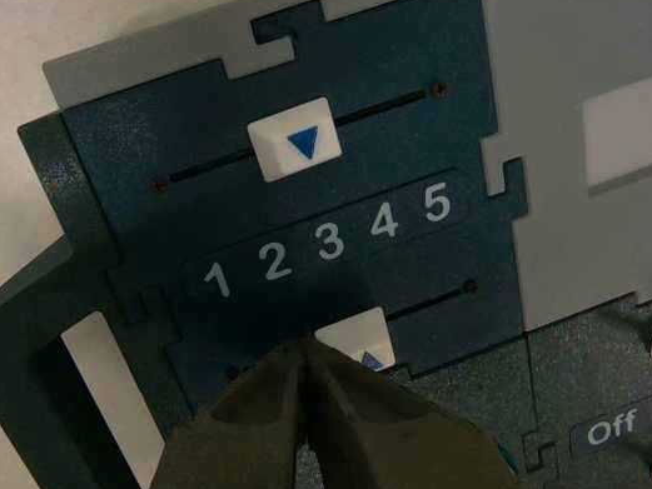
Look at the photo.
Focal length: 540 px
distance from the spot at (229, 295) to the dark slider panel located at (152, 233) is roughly 2.5 cm
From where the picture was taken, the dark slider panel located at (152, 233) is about 12.5 cm away.
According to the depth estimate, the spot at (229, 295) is 13.5 cm from the camera.
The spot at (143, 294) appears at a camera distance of 12.9 cm.
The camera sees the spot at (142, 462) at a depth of 24.1 cm.
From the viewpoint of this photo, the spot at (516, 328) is 16.4 cm away.
